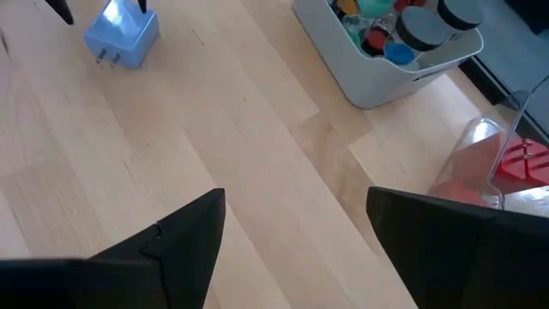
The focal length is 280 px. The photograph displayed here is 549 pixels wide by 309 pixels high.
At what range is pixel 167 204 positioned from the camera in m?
0.238

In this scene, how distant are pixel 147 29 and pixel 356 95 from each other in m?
0.226

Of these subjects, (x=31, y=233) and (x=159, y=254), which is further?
(x=31, y=233)

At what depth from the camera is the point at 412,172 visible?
0.312 meters

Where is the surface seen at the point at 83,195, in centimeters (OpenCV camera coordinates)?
(-15.5, 3.3, 22.5)

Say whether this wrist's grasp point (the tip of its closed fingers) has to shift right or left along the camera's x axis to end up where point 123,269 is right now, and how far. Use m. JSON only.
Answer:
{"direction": "left", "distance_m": 0.036}

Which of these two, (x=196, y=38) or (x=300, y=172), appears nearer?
(x=300, y=172)

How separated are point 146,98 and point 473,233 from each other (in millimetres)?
277

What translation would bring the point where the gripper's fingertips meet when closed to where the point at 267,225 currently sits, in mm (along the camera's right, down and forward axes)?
(-17, 45, 143)

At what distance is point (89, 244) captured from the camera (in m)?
0.214

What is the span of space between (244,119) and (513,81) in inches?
89.75

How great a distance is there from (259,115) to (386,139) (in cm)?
14.9

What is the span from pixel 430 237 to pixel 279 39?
311mm

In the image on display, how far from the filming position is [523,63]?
1.930 meters

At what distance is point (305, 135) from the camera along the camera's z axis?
29.7 centimetres

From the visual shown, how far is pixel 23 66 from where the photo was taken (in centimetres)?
25.2

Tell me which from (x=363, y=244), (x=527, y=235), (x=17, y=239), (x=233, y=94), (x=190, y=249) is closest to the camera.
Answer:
(x=527, y=235)

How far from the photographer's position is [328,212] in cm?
27.1

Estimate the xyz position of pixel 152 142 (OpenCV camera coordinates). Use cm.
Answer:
(-11.2, -1.1, 25.5)

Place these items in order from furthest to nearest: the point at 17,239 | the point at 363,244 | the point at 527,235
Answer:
the point at 363,244
the point at 17,239
the point at 527,235

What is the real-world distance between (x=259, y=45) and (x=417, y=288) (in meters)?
0.303

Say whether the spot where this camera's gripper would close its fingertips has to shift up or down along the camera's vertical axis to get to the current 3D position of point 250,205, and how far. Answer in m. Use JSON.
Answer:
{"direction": "down", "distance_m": 0.028}

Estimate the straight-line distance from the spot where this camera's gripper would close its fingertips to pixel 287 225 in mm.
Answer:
155

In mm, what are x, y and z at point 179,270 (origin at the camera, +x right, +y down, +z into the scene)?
(-23, 28, 67)

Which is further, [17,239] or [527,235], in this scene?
[17,239]

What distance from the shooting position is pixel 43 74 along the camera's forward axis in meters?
0.254

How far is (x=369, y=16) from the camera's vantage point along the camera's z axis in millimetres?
298
